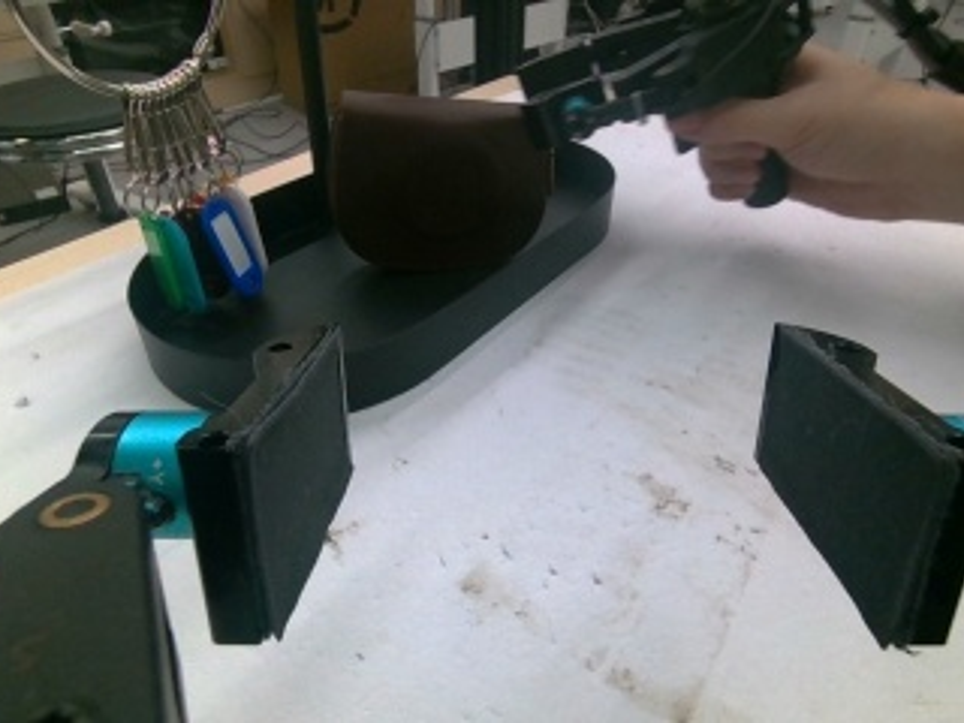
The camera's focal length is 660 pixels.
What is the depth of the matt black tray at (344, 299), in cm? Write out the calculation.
True span ≈ 24.2 cm
Edge pixels: (151, 361), (602, 240)
Span in pixels = √((602 − 151)² + (361 − 240)²) = 467 px
Distance from the camera = focal length × true span ÷ span in pixels = 660 × 24.2 ÷ 467 = 34.2 cm
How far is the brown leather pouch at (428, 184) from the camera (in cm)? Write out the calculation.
True span ≈ 10.4 cm
Edge pixels: (333, 177), (546, 193)
Span in pixels = √((546 − 333)² + (193 − 177)²) = 214 px
Distance from the camera = focal length × true span ÷ span in pixels = 660 × 10.4 ÷ 214 = 32.1 cm
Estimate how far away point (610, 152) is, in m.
0.508
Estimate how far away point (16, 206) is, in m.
1.779
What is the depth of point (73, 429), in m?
0.258
